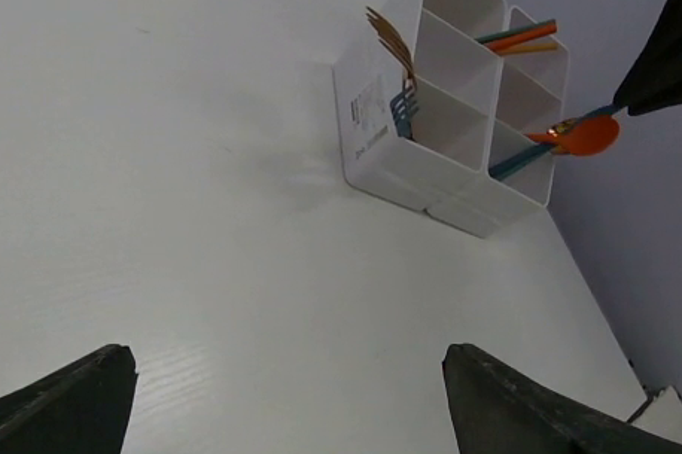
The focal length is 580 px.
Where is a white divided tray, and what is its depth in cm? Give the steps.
Position in the image: (481, 98)
Endpoints: (356, 40), (552, 180)
Apparent size = √((552 - 356)² + (180 - 40)²) = 241 px
True size ≈ 22.3 cm
Distance from the camera = focal length × true size / apparent size = 580 × 22.3 / 241 = 53.7 cm
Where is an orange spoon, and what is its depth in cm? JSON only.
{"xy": [587, 136], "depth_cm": 50.7}
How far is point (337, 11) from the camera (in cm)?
59.8
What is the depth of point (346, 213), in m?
0.476
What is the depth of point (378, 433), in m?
0.402
